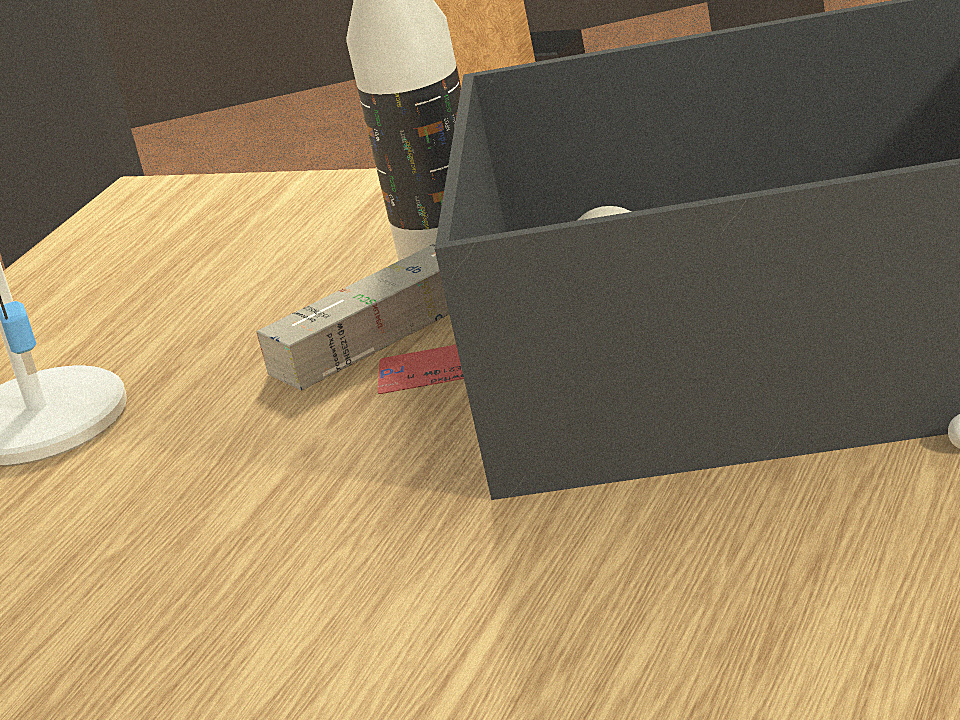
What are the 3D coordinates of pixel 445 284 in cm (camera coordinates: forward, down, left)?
(116.9, -4.4, 2.0)

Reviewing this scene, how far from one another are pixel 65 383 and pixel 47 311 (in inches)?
7.11

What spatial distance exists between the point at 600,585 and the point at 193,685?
0.232 metres

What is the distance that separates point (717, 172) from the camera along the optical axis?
144.2 cm

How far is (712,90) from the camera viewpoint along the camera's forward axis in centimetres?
141.4

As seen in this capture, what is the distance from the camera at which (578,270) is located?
3.809ft

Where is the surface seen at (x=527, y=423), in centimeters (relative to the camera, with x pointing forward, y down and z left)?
(120.8, 3.8, -2.8)

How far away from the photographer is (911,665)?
1010 millimetres

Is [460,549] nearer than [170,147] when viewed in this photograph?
Yes

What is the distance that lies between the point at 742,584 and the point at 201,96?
3.928 metres

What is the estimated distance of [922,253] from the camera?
1146mm

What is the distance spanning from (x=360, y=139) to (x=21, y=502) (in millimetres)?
3202

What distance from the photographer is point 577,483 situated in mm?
1226

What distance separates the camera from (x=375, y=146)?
4.981ft

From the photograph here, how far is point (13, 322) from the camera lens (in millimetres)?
1250

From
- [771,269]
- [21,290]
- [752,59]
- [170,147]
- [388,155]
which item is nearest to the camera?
[771,269]

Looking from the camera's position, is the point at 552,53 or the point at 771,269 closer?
the point at 771,269
